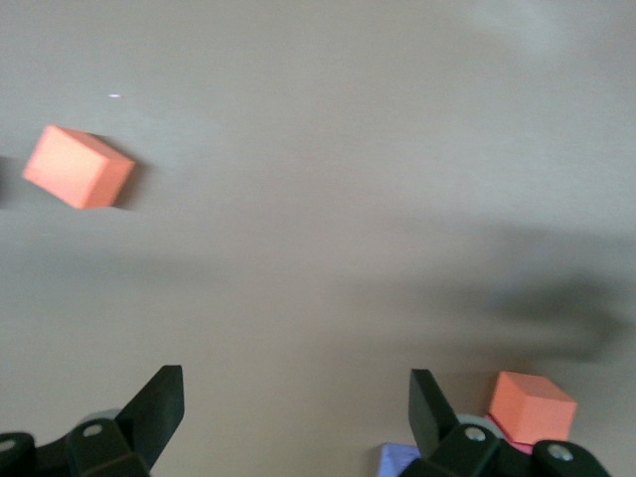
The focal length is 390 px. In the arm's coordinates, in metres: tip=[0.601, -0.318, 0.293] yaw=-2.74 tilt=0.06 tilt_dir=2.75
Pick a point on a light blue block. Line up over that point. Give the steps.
Light blue block: at (396, 456)
Spot straight below the gripper: (302, 262)
Gap right in the image ~ 0.112 m
Gap up in the image ~ -0.252 m
Image right, in the arm's axes = (cos(yaw), sin(yaw)) = (cos(-2.74), sin(-2.74)) = (-0.920, -0.391)
Image up, in the arm's axes = (-sin(yaw), cos(yaw)) = (0.391, -0.920)
Move = gap right * image right + gap up * image up = 0.112 * (-0.920, -0.391) + (-0.252) * (0.391, -0.920) = (-0.202, 0.188) m
Goal = tip + move = (0.601, -0.318) + (-0.202, 0.188) = (0.399, -0.130) m
Distance to move = sqrt((-0.202)**2 + 0.188**2) = 0.276 m
Already lined up (within 0.02 m)? 0.276 >= 0.02, so no
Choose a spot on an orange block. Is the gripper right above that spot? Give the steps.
Orange block: at (72, 164)
Spot straight below the gripper: (302, 262)
Gap right in the image ~ -0.227 m
Gap up in the image ~ 0.116 m
Image right, in the arm's axes = (cos(yaw), sin(yaw)) = (cos(-2.74), sin(-2.74)) = (-0.920, -0.391)
Image up, in the arm's axes = (-sin(yaw), cos(yaw)) = (0.391, -0.920)
Move = gap right * image right + gap up * image up = -0.227 * (-0.920, -0.391) + 0.116 * (0.391, -0.920) = (0.254, -0.018) m
Goal = tip + move = (0.601, -0.318) + (0.254, -0.018) = (0.855, -0.336) m
Distance to move = sqrt(0.254**2 + (-0.018)**2) = 0.255 m
Lined up (within 0.02 m)? 0.255 >= 0.02, so no
